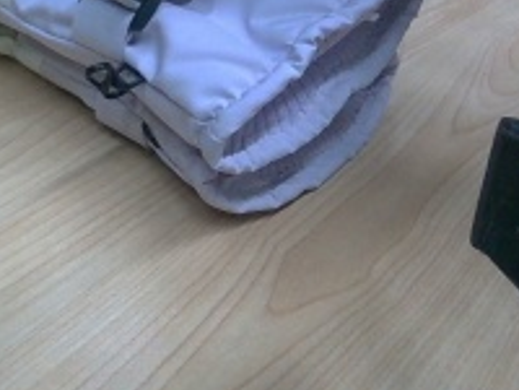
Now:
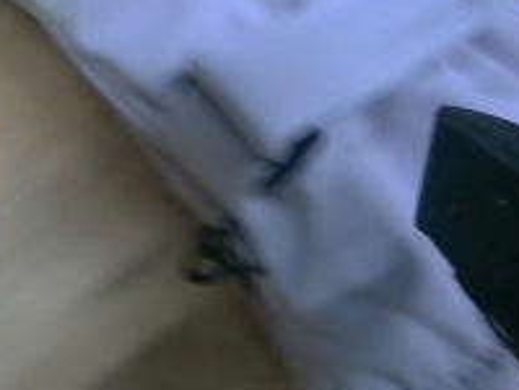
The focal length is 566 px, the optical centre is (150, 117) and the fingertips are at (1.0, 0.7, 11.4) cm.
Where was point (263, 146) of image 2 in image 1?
out of view
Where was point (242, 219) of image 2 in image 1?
[127, 58]
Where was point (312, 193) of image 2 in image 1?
[161, 18]
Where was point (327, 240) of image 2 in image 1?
[171, 38]
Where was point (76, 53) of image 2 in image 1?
[17, 16]
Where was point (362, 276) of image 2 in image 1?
[192, 48]
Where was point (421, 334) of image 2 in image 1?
[231, 66]
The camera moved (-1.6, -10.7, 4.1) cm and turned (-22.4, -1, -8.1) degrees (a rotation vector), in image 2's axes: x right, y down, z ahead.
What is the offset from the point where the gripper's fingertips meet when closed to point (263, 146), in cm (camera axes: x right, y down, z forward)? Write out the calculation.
In image 1: out of view, so can't triangulate
Depth ~ 10.4 cm
Right of the camera = (x - centre x) * depth / focal length = (263 - 150) * 10.4 / 566 = 2.1 cm
Down from the camera = (y - centre y) * depth / focal length = (146 - 117) * 10.4 / 566 = 0.5 cm
Offset = (right, down, depth) - fingertips = (2.1, 0.5, 10.4) - (1.0, 0.7, 11.4) = (1.1, -0.2, -1.0) cm
Is that point where the fingertips would close? yes
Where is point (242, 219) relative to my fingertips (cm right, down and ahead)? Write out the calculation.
In image 1: (127, 58)
Lens distortion: small
Without the rotation = (127, 58) rotated by (22.4, 1, 8.1) degrees = (161, -190)
Parallax in y = -190 - 219 = -409 px
Pixels from centre = -190 - 117 = -307 px
Depth = (focal length * move down - pixels from centre * move ahead) / parallax = (566 * (-10.7) - (-307) * 4.1) / (-409) = (-6056.2 - (-1258.7)) / (-409) = -4797.5 / (-409) = 11.7 cm
Right of the camera = (x - centre x) * depth / focal length = (242 - 150) * 11.7 / 566 = 1.9 cm
Down from the camera = (y - centre y) * depth / focal length = (219 - 117) * 11.7 / 566 = 2.1 cm
Offset = (right, down, depth) - fingertips = (1.9, 2.1, 11.7) - (1.0, 0.7, 11.4) = (0.9, 1.4, 0.3) cm
Is that point where the fingertips would close? maybe
